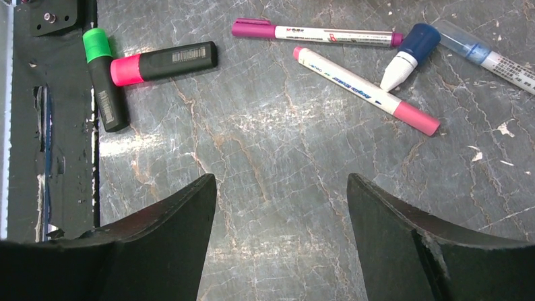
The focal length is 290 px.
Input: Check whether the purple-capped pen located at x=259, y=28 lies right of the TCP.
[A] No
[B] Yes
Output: A
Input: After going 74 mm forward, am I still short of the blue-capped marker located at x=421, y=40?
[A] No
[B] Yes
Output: B
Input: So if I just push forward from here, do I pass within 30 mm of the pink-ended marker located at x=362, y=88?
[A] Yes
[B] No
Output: B
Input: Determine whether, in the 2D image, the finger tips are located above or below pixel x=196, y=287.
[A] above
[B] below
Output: A
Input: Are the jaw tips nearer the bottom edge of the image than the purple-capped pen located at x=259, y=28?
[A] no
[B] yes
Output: B
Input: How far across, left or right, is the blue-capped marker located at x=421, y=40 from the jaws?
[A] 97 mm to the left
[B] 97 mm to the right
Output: B
